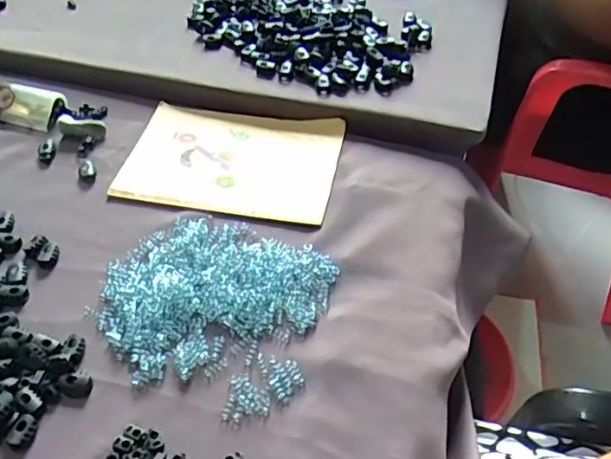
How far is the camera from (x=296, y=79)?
2.153ft

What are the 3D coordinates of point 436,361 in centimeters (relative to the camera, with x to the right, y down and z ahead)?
(10.0, 10.1, 45.1)

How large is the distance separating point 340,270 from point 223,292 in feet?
0.326

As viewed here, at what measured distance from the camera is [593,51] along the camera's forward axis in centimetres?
83.7

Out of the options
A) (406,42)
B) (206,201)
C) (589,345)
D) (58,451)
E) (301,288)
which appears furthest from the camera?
(589,345)

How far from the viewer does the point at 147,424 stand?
1.348 ft

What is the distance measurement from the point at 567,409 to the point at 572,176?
52.8 centimetres

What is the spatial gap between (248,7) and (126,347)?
0.479 metres

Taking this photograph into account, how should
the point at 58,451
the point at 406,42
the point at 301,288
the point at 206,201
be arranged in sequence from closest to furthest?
the point at 58,451 → the point at 301,288 → the point at 206,201 → the point at 406,42

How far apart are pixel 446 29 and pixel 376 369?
483 mm

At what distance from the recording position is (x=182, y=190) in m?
0.573

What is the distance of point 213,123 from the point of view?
0.644m

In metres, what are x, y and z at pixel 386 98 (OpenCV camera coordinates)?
(0.087, -0.140, 0.632)

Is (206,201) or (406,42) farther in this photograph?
(406,42)

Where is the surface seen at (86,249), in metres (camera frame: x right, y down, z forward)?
(-0.196, 0.018, 0.529)

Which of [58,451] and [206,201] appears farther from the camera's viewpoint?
[206,201]

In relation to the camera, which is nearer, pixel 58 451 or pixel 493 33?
pixel 58 451

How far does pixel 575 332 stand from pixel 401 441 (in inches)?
31.96

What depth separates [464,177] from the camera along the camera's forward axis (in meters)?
0.594

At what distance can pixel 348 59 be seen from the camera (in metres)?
0.666

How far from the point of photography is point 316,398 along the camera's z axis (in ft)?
1.378

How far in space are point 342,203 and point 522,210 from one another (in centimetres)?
82.0

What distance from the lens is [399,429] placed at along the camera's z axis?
1.337ft
